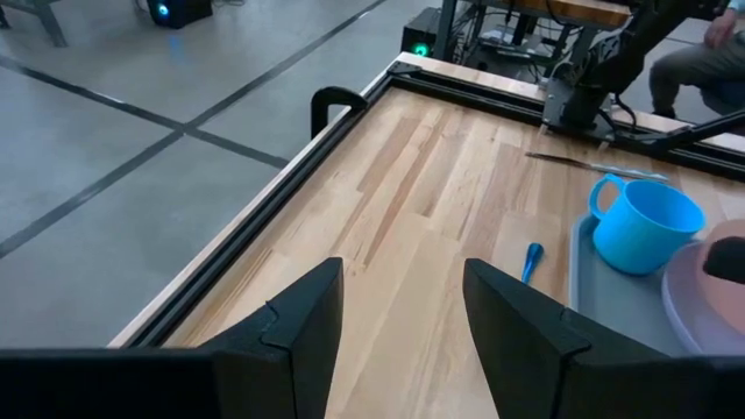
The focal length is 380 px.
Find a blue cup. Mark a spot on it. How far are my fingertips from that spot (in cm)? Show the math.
Where the fingertips would meet: pixel (410, 278), depth: about 11.0 cm
Blue cup: pixel (666, 211), depth: about 45.2 cm
Forward = object depth - fingertip depth = 45.2 - 11.0 = 34.2 cm
Right of the fingertips: about 34.3 cm
Down from the fingertips: about -2.1 cm
Straight-line distance = sqrt(forward^2 + right^2 + down^2) = sqrt(34.2^2 + 34.3^2 + (-2.1)^2) = 48.5 cm
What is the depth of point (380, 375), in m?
0.36
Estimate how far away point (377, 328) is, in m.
0.39
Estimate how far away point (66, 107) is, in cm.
210.7
